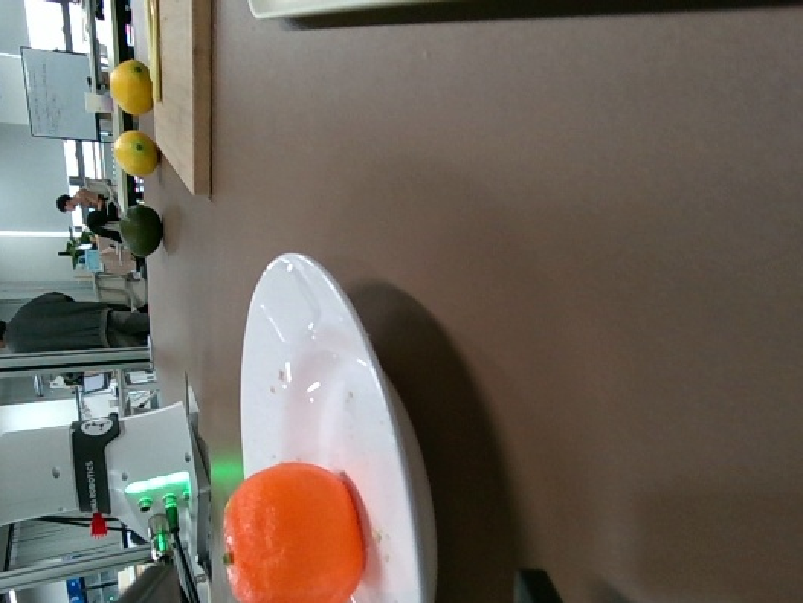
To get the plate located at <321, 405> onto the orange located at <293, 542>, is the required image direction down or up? Down
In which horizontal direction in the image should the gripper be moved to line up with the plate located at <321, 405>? Left
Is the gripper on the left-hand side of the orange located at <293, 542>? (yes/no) No
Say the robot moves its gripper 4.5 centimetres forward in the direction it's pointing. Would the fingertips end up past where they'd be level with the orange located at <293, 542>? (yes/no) No
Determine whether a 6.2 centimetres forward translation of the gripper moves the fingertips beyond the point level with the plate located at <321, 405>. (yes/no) No
